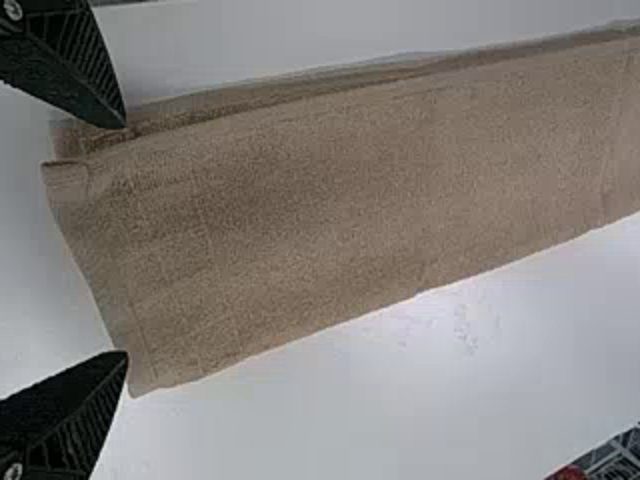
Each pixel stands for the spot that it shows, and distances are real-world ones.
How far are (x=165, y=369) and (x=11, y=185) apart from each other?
0.134m

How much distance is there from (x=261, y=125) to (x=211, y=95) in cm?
3.1

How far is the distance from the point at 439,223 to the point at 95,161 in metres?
0.231

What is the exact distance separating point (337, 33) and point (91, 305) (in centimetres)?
21.2

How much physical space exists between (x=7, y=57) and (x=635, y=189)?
482mm

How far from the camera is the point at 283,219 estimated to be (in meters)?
0.264

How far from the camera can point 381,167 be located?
11.14 inches

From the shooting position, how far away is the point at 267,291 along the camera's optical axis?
277 millimetres

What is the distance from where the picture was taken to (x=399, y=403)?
0.399 meters

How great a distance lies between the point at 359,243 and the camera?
295 millimetres

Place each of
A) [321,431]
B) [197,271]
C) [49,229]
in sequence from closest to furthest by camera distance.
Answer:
1. [49,229]
2. [197,271]
3. [321,431]

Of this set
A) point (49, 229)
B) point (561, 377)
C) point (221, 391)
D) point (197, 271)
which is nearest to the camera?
point (49, 229)

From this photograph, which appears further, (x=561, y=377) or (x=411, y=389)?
(x=561, y=377)

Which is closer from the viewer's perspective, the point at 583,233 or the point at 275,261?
the point at 275,261

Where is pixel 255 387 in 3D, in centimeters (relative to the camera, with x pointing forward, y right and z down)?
(31.8, -4.8, 10.8)

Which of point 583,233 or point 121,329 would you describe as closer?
point 121,329

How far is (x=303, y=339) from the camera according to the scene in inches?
12.70

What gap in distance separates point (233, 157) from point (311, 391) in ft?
0.662

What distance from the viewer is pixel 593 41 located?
33.2 centimetres

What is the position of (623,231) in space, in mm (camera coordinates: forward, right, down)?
(453, 308, -9)

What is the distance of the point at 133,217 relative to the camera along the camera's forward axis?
0.225 m

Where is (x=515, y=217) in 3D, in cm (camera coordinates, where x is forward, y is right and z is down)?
(35.7, 15.7, -1.9)

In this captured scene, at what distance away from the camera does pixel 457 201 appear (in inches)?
12.74
